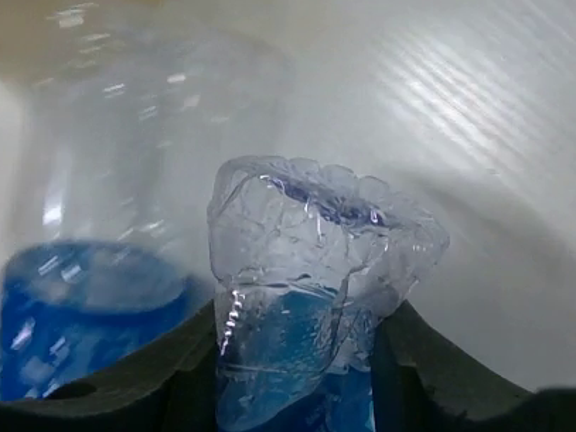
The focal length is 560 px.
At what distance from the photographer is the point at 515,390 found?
7.2cm

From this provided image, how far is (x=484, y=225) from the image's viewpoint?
0.166 meters

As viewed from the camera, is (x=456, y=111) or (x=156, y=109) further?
(x=156, y=109)

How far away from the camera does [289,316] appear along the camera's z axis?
0.363 feet

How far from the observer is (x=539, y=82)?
0.504 feet

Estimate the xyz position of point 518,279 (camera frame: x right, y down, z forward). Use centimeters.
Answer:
(7.0, 1.9, 16.3)

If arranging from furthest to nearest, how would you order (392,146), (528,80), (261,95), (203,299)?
(203,299), (261,95), (392,146), (528,80)

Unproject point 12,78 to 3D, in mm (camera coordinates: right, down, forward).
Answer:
(-122, -61, 254)

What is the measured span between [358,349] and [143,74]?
0.507ft

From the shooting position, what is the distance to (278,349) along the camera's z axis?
10.7 centimetres

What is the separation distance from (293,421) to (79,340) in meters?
0.118

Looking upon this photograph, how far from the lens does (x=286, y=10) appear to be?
0.189 meters

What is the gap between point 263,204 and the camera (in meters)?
0.129

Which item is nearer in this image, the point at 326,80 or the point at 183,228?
the point at 326,80

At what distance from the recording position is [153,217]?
0.750ft

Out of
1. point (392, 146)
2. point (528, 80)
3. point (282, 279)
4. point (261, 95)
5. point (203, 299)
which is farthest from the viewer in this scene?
point (203, 299)

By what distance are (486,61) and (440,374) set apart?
0.112m

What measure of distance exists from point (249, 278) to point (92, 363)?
0.331 ft

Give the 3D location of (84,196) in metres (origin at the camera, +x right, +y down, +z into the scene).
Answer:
(-0.087, -0.008, 0.246)

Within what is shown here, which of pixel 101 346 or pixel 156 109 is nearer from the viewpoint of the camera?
pixel 101 346

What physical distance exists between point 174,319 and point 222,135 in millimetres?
70

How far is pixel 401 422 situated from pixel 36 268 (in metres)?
0.174

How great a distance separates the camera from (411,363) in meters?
0.084
